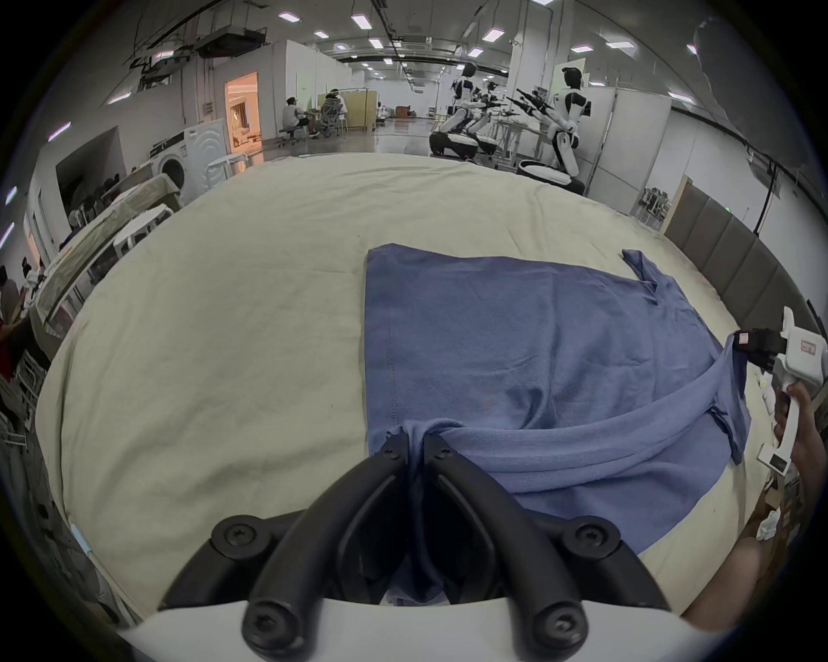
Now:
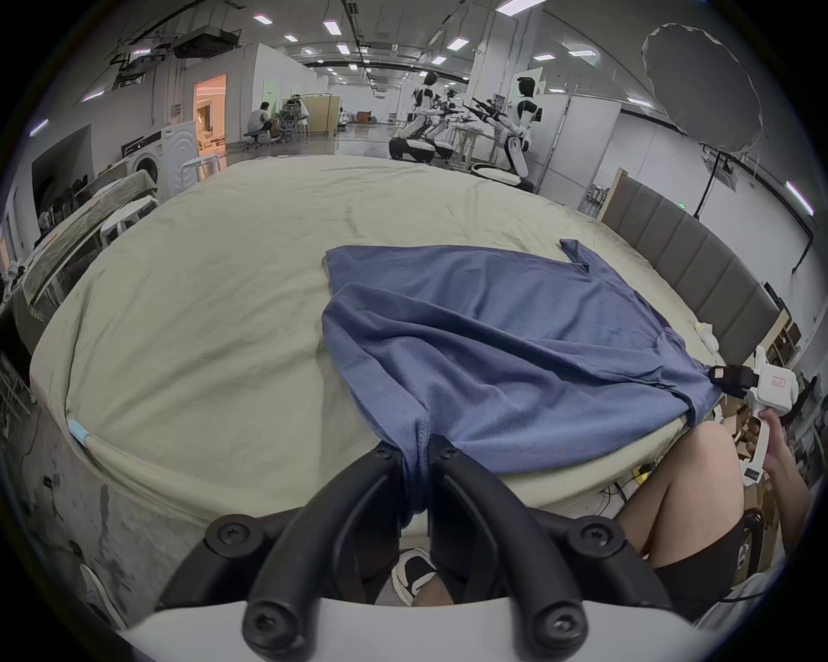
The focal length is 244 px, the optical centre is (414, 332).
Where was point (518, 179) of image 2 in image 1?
[568, 178]
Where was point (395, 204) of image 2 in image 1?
[434, 230]
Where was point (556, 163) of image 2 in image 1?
[606, 162]
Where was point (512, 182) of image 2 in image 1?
[562, 182]
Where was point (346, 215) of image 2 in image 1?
[355, 259]
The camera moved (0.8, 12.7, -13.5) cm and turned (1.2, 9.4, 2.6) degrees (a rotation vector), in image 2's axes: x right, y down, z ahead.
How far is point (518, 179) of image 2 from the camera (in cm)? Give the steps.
Match in image 1: (568, 178)
Lens distortion: too large to triangulate
Estimated depth ≈ 221.9 cm
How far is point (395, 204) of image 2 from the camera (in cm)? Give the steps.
Match in image 1: (434, 230)
Lens distortion: too large to triangulate
Estimated depth ≈ 44.4 cm
